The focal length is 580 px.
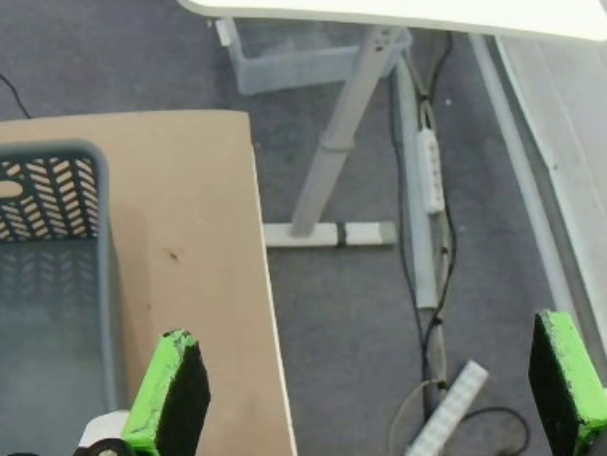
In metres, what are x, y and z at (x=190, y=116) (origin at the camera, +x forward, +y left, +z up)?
(0.521, 0.104, 0.100)

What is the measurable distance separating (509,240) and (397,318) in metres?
0.423

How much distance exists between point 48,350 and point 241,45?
1397 mm

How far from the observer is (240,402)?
0.421m

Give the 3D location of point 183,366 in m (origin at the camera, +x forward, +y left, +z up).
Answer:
(0.121, 0.026, -0.029)

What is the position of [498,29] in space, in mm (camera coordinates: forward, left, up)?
(670, -238, 247)

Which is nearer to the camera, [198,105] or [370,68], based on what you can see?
[370,68]

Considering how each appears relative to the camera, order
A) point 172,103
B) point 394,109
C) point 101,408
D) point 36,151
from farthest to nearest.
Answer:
point 394,109 > point 172,103 > point 101,408 > point 36,151

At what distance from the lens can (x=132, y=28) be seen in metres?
1.689

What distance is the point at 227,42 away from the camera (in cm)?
159.6

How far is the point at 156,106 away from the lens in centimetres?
158.7

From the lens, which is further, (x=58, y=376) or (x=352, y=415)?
(x=352, y=415)

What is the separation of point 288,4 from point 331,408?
38.14 inches

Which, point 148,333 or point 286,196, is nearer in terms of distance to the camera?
point 148,333

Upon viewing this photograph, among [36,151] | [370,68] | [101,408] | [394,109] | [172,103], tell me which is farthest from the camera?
[394,109]

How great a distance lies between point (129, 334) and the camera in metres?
0.431

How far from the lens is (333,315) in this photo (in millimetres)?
1415

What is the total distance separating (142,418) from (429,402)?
1347 millimetres

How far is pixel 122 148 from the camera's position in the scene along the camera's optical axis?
49.6cm

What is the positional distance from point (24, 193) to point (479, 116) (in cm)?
160.4

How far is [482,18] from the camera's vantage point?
2.179 ft

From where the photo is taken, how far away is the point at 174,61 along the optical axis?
1.659m

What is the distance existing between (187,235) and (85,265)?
0.086 metres
